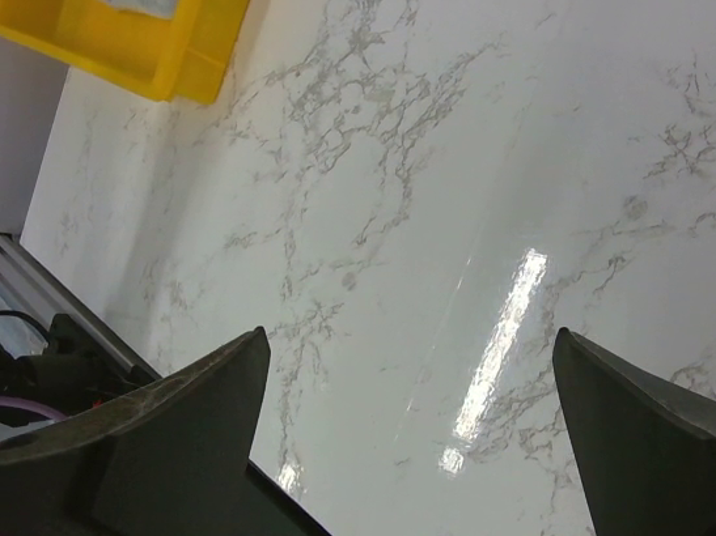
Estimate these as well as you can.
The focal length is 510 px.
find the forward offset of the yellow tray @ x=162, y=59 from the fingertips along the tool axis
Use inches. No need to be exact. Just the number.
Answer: 12
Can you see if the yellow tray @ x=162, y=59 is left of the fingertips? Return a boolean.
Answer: True
